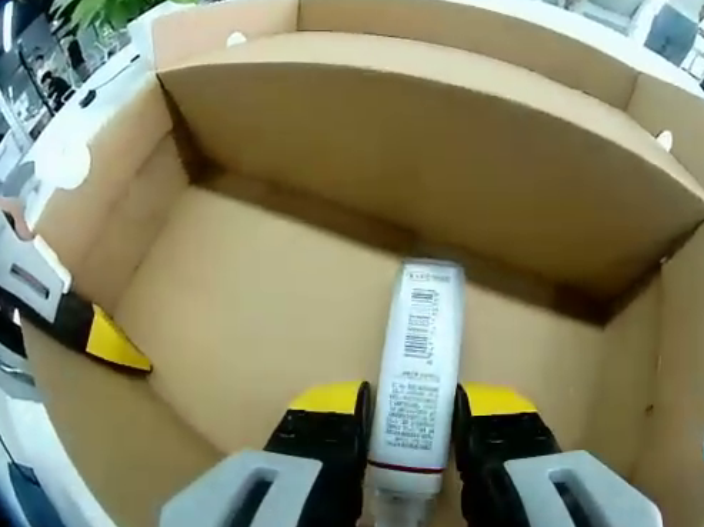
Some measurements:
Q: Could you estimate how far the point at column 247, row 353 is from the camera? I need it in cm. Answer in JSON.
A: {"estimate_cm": 14.5}
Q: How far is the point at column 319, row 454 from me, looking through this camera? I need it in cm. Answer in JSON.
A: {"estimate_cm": 6.8}
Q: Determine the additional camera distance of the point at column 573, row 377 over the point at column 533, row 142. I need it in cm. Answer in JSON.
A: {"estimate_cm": 3.3}
